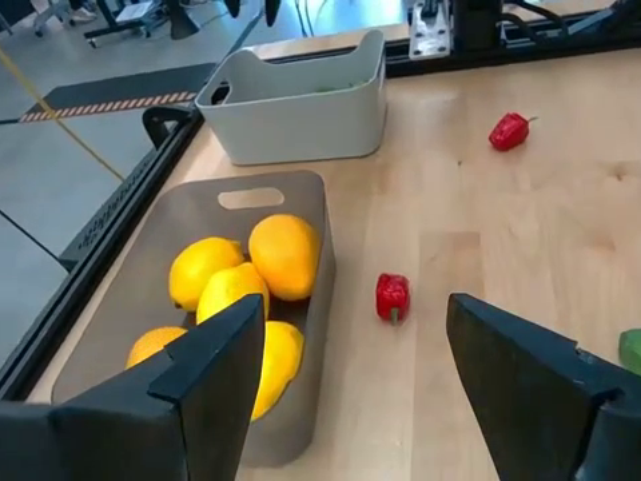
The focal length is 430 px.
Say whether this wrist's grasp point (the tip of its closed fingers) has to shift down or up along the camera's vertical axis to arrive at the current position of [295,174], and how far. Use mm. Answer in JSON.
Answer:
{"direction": "up", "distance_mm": 70}

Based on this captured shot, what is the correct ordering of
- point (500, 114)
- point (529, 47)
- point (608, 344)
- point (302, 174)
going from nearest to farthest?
point (608, 344) < point (302, 174) < point (500, 114) < point (529, 47)

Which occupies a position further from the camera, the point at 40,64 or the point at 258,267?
the point at 40,64

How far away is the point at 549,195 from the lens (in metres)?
0.37

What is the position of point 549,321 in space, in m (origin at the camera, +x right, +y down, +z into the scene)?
(0.154, 0.054, 0.288)

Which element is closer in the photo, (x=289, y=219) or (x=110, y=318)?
(x=110, y=318)

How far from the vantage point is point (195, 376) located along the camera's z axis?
64mm

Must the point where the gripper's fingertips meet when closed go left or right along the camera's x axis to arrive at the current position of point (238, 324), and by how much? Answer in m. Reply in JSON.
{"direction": "left", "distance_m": 0.026}

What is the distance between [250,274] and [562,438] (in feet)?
0.85

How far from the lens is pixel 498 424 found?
83 mm

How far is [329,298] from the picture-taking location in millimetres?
331

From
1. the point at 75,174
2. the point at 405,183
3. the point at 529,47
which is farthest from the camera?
the point at 75,174

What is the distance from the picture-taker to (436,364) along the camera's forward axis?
286 millimetres

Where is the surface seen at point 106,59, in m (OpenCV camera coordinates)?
(-1.823, -1.537, 3.666)

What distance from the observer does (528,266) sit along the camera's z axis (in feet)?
1.06

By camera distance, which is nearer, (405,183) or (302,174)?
(302,174)

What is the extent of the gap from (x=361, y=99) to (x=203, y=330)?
36.5 cm

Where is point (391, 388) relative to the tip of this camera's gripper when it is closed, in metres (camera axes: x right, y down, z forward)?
(0.036, 0.076, 0.172)

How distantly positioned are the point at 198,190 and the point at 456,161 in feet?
0.81

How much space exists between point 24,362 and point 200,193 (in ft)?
0.65

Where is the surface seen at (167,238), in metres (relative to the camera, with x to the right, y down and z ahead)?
(-0.124, -0.002, 0.351)

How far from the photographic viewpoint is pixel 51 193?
2.26 meters

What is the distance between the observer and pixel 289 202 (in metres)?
0.35

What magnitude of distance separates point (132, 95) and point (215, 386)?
3.34 m

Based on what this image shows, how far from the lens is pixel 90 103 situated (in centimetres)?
306.2

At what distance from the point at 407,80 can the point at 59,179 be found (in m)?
2.37

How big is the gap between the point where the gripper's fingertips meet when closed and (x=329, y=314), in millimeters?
222
